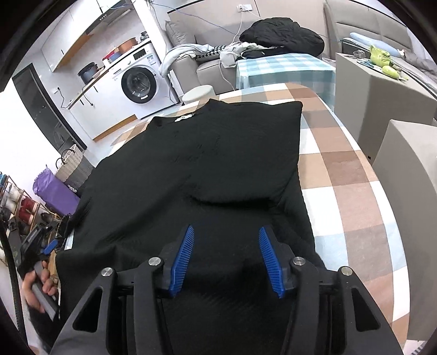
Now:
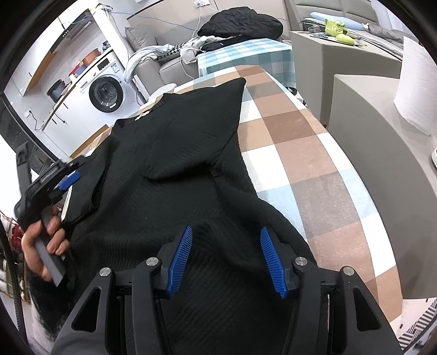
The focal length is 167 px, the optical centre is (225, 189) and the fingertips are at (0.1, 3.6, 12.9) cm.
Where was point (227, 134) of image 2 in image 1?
[288, 168]
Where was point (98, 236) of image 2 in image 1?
[124, 248]
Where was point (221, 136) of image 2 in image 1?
[282, 169]
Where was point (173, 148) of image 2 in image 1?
[225, 167]
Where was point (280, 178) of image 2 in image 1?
[335, 225]
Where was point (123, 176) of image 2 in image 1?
[160, 187]
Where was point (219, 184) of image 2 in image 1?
[281, 224]
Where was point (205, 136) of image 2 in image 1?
[262, 164]
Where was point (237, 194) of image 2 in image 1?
[296, 237]
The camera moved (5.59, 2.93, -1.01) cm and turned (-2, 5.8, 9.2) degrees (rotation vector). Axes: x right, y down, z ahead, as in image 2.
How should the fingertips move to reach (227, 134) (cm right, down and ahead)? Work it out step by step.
Same point in image 1: (288, 168)
Lens distortion: too large to triangulate
Depth ≈ 23.1 cm
Right of the camera ≈ 0.3 cm
Down from the camera ≈ -7.8 cm
Offset = (right, down, depth) − fingertips = (0.3, -7.8, 23.1) − (0.1, 3.6, 12.9) = (0.2, -11.4, 10.2) cm
Would the fingertips close on that exact spot? no
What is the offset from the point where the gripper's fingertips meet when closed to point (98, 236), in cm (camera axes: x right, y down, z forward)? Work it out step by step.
Same point in image 1: (124, 248)
Lens distortion: significant, but it mostly cancels in the depth
Without the rotation = (124, 248) rotated by (2, -5.8, -9.2) degrees = (112, 263)
Disparity in y = 263 − 236 = 27 px
Pixels from centre = 263 − 189 = 74 px
Depth = (focal length × move down − pixels from centre × move ahead) ÷ disparity = (167 × 2.93 − 74 × (-1.01)) ÷ 27 = (489.31 − (-74.74)) ÷ 27 = 564.05 ÷ 27 = 20.9 cm
Right of the camera ≈ -21.0 cm
Down from the camera ≈ 7.7 cm
Offset = (right, down, depth) − fingertips = (-21.0, 7.7, 20.9) − (0.1, 3.6, 12.9) = (-21.1, 4.1, 8.0) cm
Would the fingertips close on that exact spot? no
